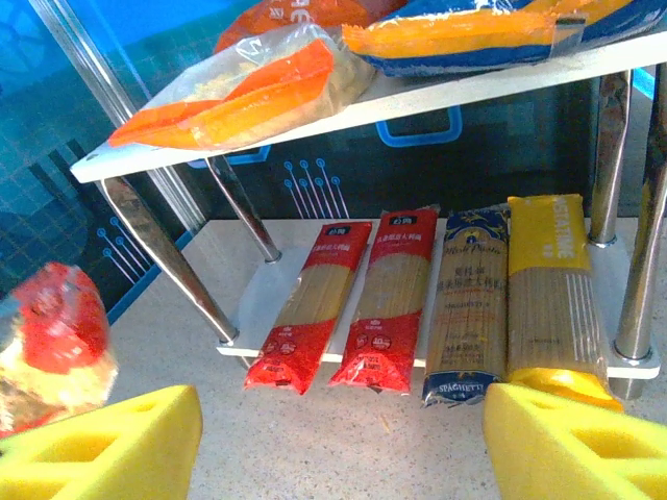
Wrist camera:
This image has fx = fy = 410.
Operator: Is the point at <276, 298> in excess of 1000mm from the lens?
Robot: no
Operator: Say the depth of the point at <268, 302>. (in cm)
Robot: 59.1cm
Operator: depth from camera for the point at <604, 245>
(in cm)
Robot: 46.7cm
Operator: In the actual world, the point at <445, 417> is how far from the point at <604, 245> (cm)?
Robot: 27.0cm
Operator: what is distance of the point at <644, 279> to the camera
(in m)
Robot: 0.304m
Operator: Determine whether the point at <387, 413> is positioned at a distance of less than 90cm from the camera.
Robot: yes
